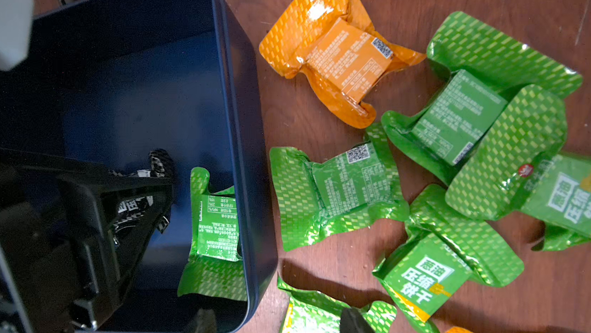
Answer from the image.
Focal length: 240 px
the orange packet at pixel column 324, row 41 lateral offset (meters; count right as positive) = 0.025
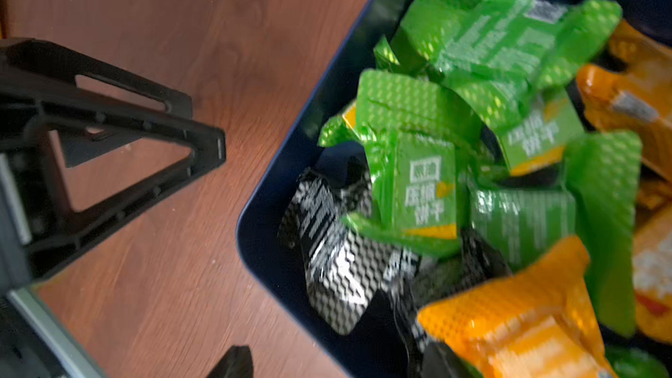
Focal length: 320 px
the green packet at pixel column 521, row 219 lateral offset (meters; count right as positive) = 0.073
